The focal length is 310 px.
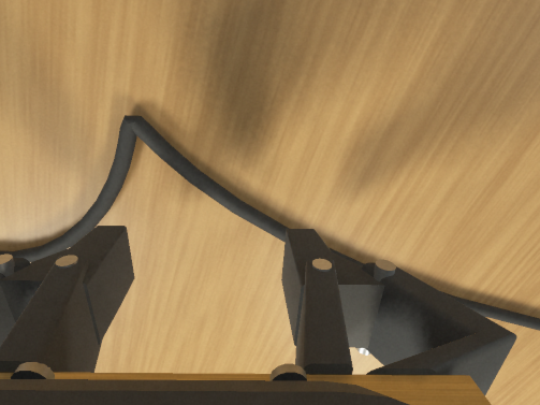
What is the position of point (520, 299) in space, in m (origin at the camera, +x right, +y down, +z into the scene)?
(0.113, 0.044, 0.147)

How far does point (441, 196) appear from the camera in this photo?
119 mm

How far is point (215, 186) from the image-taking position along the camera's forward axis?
0.340ft

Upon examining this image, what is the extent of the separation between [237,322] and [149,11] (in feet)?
0.407

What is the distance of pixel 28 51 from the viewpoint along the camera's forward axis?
8.5cm

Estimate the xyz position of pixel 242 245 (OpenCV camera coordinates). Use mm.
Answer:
(-11, 17, 121)

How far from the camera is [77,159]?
100 mm

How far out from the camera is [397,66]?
97 millimetres

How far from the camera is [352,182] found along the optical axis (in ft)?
0.370

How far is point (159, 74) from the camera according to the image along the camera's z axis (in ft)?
0.299

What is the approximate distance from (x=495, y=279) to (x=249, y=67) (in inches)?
5.36

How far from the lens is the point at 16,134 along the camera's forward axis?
94 millimetres

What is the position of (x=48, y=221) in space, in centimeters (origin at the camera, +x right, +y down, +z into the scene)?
(-8.4, 0.7, 10.9)

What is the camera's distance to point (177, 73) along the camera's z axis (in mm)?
91

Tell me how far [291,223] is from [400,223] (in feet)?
0.140
